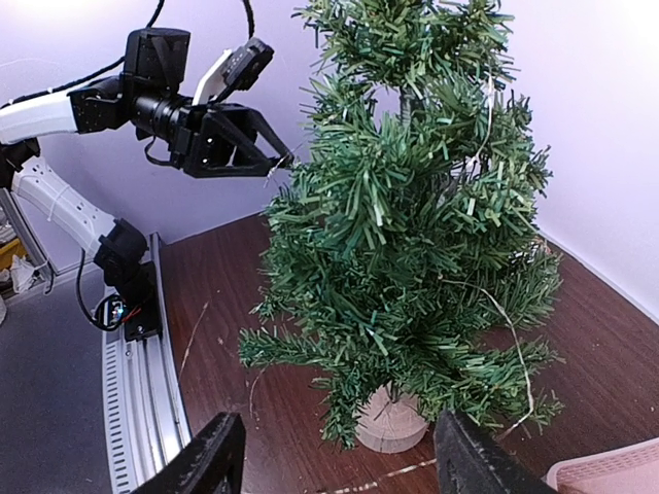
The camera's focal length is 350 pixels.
which of pixel column 144, row 477 and pixel column 525, row 317 does the camera see from farther away
Answer: pixel column 144, row 477
which of pixel column 89, row 140 and pixel column 434, row 283 does the camera see from farther away
Answer: pixel column 89, row 140
which of pixel column 134, row 345 and pixel column 445, row 180 does the camera see from farther away
Answer: pixel column 134, row 345
Length of the straight line joining pixel column 434, row 283 and pixel column 525, row 317?
Answer: around 9.2 cm
Compute the depth of pixel column 599, row 127 in camera coordinates.
Answer: around 45.7 cm
Estimate how far pixel column 445, row 180 lies from pixel column 144, row 477 in the physical scene.
Answer: around 45.6 cm
